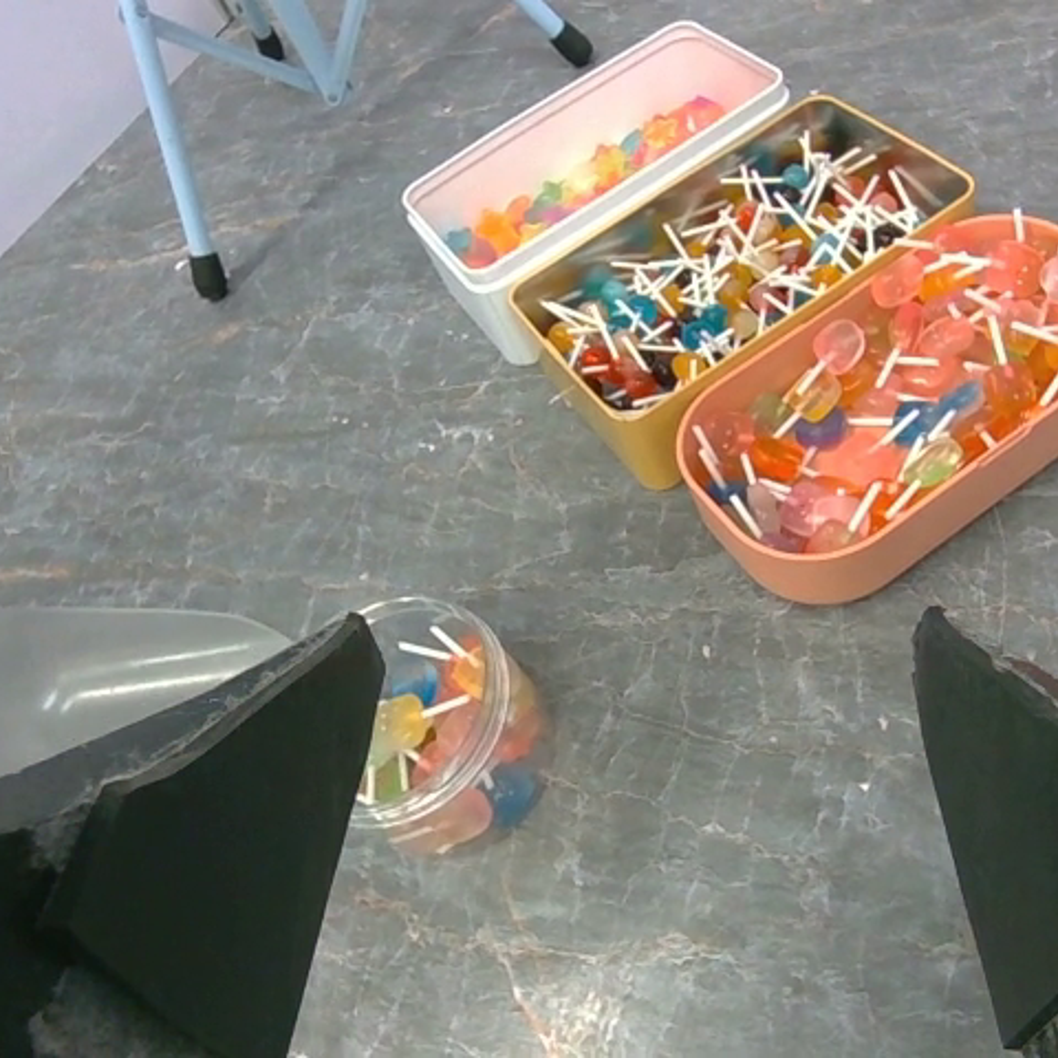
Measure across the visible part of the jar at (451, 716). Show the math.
Actual size ~ 8.9 cm
Opposite edges: (447, 852), (455, 606)
Size in pixels = sqrt((455 - 447)**2 + (852 - 606)**2) = 246 px
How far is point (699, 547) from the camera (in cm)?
40.1
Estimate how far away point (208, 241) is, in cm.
57.5
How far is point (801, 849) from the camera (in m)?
0.323
